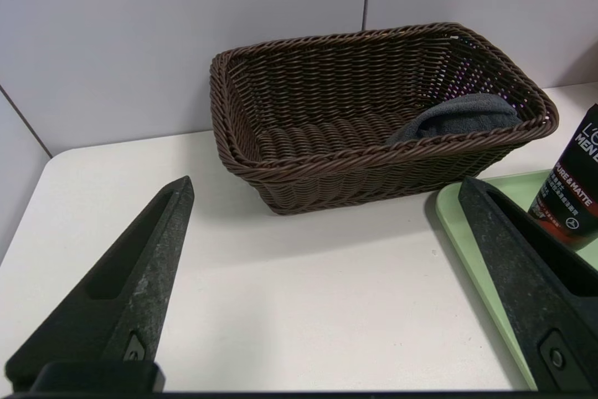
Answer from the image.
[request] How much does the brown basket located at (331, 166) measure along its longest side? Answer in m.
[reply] 0.298 meters end to end.
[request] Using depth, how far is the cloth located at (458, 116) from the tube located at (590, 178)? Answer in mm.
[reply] My estimate is 113 millimeters.
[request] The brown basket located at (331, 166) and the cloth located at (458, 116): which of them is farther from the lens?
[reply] The cloth is farther.
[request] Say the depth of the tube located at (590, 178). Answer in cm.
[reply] Around 25.8 centimeters.
